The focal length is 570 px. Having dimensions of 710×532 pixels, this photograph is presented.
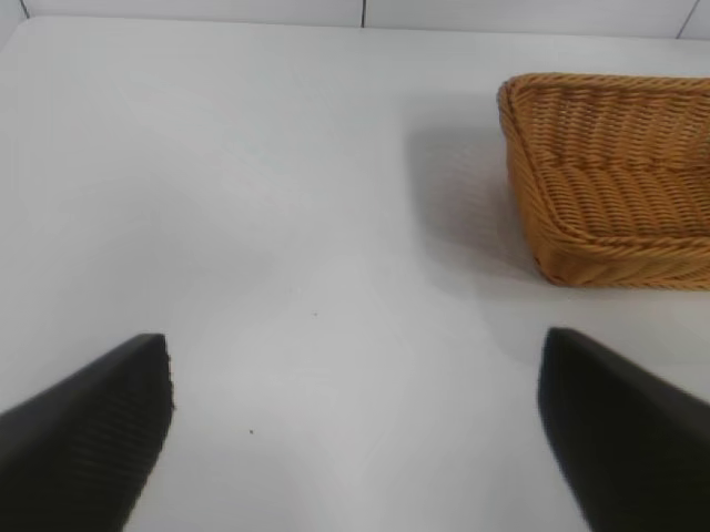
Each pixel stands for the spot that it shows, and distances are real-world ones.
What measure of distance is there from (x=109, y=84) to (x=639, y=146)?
1.703 feet

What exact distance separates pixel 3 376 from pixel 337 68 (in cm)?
43.1

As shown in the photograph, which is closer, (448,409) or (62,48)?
(448,409)

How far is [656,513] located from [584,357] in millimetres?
28

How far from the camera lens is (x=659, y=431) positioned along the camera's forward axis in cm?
8.1

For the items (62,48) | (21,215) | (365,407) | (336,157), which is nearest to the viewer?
(365,407)

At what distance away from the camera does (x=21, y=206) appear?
0.476 metres

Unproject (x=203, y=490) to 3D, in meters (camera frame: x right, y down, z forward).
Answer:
(-0.095, 0.143, 0.344)

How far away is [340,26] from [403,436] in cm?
50.2

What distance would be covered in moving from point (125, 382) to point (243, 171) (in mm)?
434

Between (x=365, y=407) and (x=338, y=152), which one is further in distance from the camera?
(x=338, y=152)

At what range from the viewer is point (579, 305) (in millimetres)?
446

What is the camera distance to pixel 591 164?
535 millimetres

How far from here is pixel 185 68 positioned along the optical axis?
2.006ft

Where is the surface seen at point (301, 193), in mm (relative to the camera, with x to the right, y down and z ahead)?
(-54, -51, 507)

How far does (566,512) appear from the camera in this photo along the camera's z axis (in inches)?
13.76

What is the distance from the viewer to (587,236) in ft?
1.200

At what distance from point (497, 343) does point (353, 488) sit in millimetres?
148

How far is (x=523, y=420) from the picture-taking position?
0.386m

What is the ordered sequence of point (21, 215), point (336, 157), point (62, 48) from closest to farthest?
1. point (21, 215)
2. point (336, 157)
3. point (62, 48)

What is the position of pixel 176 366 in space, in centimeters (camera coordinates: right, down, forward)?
(-12.7, 7.9, 39.4)

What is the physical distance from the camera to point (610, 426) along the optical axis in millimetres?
96

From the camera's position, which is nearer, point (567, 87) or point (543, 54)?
point (567, 87)
